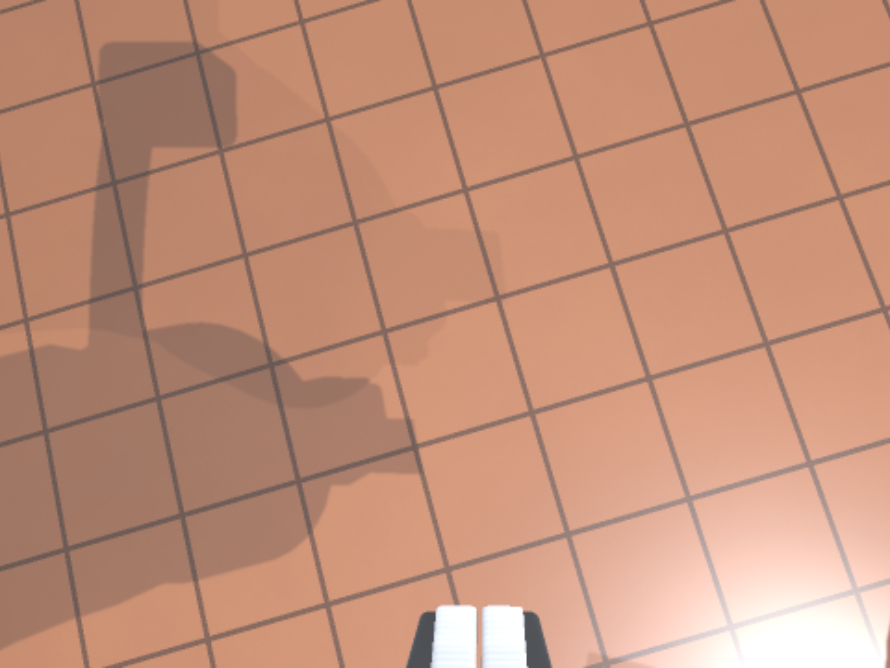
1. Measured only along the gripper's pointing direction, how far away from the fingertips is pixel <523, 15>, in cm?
16.4 cm
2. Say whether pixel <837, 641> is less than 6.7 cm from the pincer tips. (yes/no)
No
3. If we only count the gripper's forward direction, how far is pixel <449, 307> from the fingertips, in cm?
11.5 cm
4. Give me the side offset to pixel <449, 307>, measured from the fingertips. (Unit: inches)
Left by 0.4 in
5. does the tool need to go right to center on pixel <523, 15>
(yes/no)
Yes
